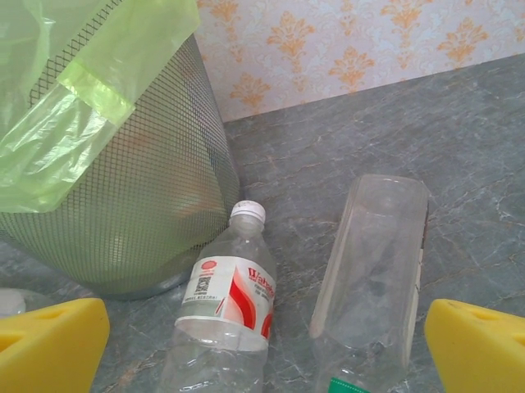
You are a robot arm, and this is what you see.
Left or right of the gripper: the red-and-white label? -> left
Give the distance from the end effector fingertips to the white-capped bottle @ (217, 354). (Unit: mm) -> ~128 millimetres
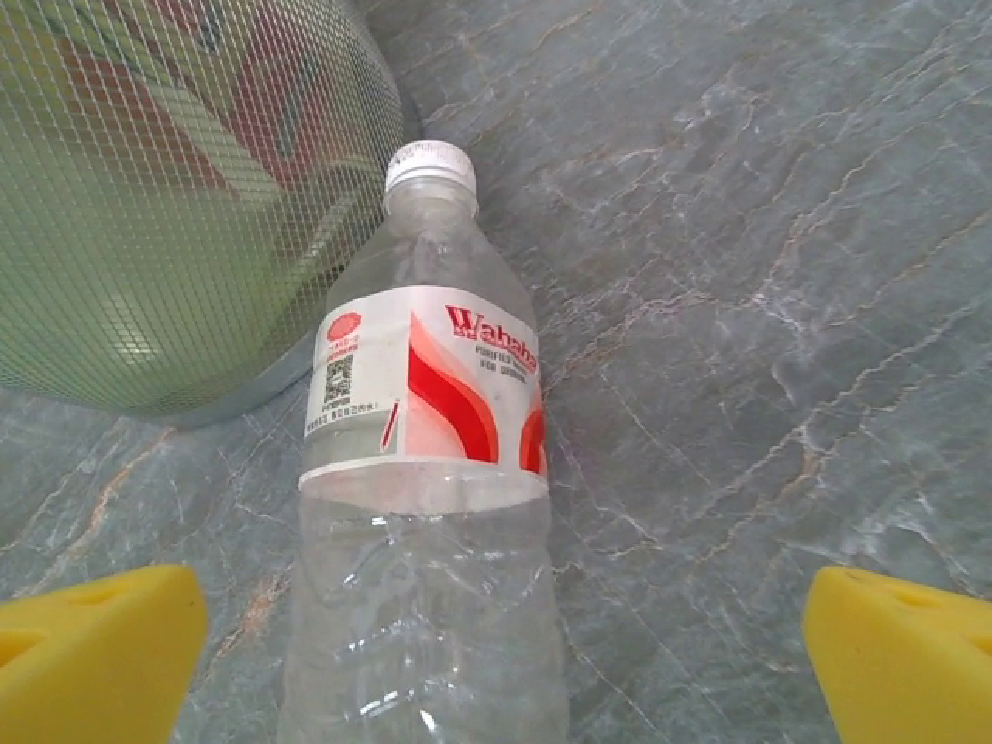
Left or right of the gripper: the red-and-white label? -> left
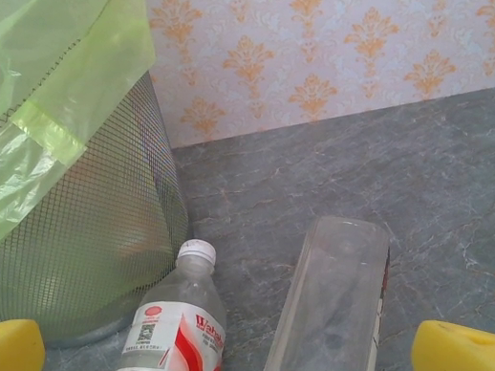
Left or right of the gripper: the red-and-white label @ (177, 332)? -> left
